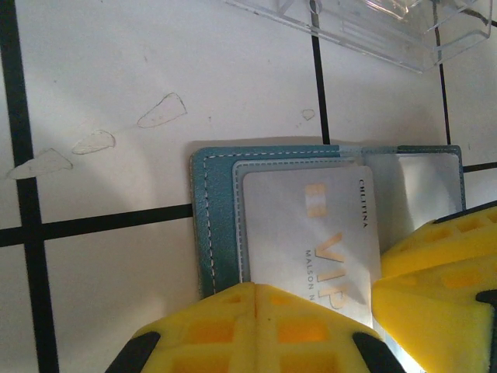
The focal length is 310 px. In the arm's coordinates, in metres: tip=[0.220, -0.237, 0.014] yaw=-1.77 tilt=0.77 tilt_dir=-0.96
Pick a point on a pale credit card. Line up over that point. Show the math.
Pale credit card: at (311, 217)
Going straight down, the gripper lands at: (239, 295)
Offset right in the image ≈ 0.023 m
Offset up in the image ≈ 0.025 m
Image right, in the arm's axes = (cos(yaw), sin(yaw)) = (cos(-1.77), sin(-1.77)) = (-0.198, -0.980)
Image up, in the arm's axes = (-sin(yaw), cos(yaw)) = (0.980, -0.198)
Move = offset right * image right + offset up * image up = 0.023 * (-0.198, -0.980) + 0.025 * (0.980, -0.198) = (0.020, -0.027) m
Goal = tip + move = (0.220, -0.237) + (0.020, -0.027) = (0.240, -0.264) m
Length of the move = sqrt(0.020^2 + (-0.027)^2) = 0.034 m
Lined up before moving (within 0.02 m)? 0.034 >= 0.02, so no
